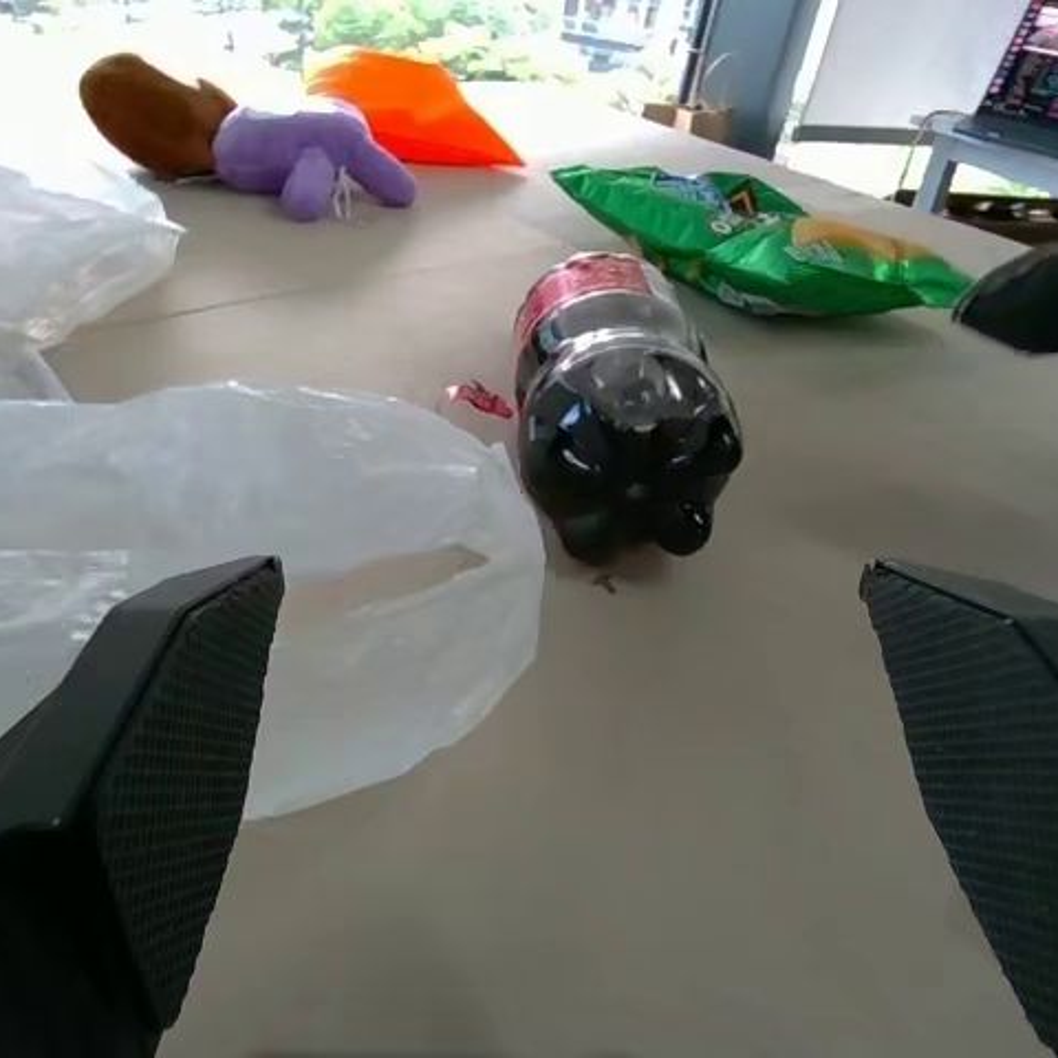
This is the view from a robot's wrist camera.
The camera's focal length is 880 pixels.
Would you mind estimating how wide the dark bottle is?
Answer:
Around 56 mm across.
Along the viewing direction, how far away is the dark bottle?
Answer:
Roughly 223 mm from the viewpoint.
